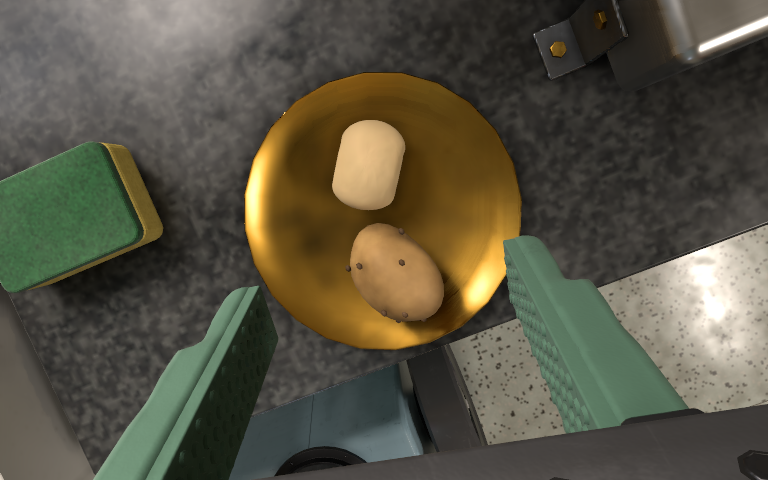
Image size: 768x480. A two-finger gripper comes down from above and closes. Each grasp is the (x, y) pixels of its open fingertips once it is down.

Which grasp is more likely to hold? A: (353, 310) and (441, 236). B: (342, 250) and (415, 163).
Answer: A

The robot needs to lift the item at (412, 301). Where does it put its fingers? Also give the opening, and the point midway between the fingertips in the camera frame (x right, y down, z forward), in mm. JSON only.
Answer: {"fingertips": [[354, 309], [434, 232]], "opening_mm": 68, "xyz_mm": [6, 19, 307]}

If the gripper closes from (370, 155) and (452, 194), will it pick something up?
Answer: No

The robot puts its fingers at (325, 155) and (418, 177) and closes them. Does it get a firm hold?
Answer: Yes

